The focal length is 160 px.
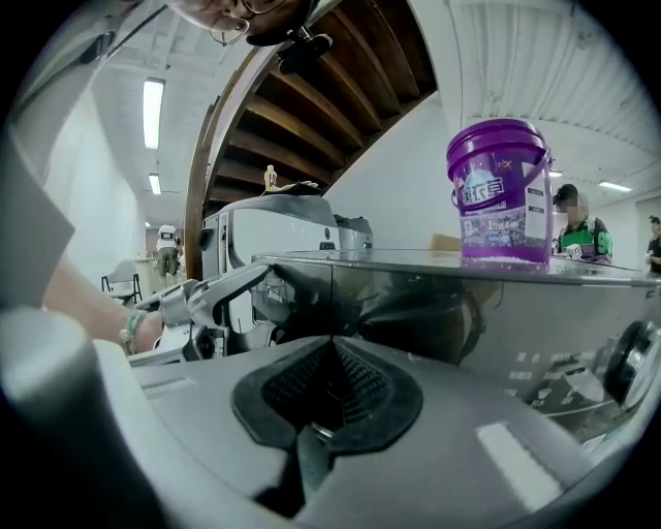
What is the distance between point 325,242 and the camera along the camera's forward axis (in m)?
0.663

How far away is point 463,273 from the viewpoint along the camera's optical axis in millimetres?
72

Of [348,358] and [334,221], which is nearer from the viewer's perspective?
[348,358]

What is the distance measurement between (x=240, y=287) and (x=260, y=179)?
1.494 meters

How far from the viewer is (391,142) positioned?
129.6cm

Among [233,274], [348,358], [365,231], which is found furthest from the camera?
[365,231]

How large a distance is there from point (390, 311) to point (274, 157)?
1.465m

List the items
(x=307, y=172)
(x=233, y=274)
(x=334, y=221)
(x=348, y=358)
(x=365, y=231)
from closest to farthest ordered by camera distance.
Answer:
(x=348, y=358)
(x=233, y=274)
(x=334, y=221)
(x=365, y=231)
(x=307, y=172)

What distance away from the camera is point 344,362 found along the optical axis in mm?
89

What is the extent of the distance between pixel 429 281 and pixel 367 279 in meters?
0.044

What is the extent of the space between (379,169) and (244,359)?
5.650 feet

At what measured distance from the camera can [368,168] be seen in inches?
58.17

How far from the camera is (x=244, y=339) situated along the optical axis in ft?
0.571

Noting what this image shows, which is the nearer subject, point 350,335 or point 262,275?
point 350,335

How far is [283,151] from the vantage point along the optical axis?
118.8cm

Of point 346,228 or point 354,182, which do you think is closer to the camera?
point 346,228

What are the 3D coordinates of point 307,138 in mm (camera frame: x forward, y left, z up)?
(1124, 216, 1022)

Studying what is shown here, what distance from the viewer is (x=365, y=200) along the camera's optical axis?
1.532 meters

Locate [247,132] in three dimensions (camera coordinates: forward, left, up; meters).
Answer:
(0.896, 0.643, 0.954)

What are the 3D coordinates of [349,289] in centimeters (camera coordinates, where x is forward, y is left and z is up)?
(12.1, -1.3, -2.4)

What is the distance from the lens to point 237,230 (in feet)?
1.703

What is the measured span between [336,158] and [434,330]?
1782 mm

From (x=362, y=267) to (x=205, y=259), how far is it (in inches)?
33.56
